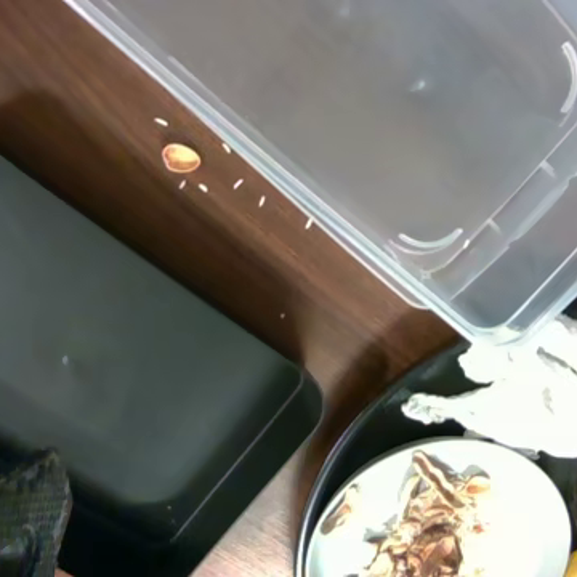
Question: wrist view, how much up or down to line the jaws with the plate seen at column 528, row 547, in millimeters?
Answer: Down 255 mm

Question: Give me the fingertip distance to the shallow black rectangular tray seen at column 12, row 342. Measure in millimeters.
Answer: 288 mm

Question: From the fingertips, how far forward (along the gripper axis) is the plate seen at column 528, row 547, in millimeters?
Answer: 179 mm

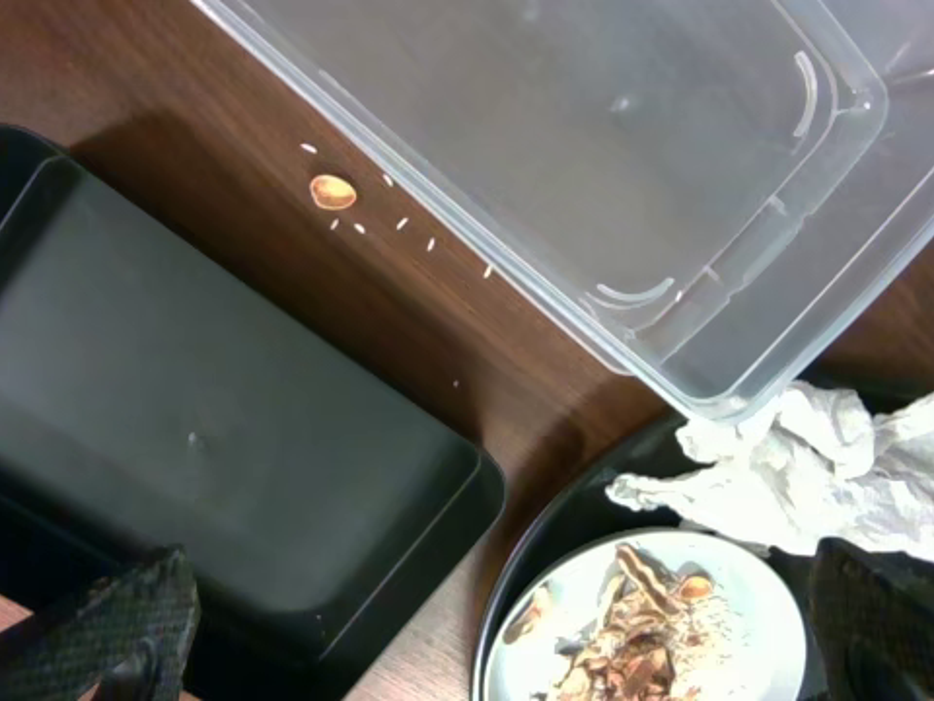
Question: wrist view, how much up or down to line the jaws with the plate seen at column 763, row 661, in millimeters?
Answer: Down 258 mm

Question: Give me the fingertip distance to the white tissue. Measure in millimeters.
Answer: 276 mm

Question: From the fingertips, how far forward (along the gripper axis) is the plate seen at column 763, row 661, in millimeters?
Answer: 185 mm

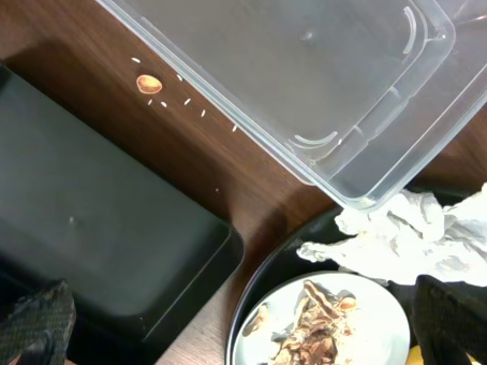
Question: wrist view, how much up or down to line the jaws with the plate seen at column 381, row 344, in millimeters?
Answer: Down 254 mm

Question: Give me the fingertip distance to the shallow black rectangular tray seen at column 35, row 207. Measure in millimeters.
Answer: 288 mm

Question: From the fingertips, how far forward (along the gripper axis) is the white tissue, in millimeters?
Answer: 189 mm

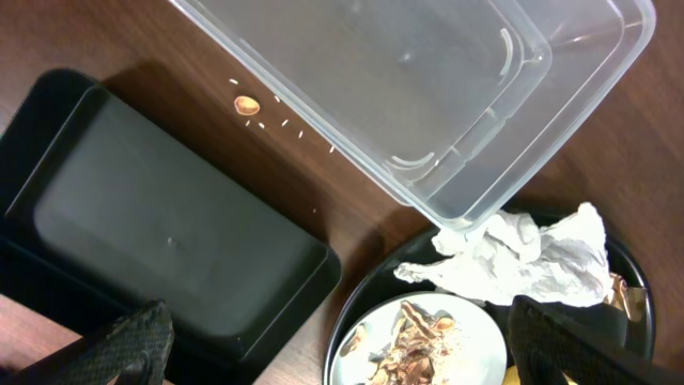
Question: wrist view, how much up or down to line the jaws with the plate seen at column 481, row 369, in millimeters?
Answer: Down 260 mm

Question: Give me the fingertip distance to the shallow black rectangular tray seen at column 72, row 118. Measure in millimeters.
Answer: 308 mm

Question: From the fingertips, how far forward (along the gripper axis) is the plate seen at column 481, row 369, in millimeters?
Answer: 178 mm

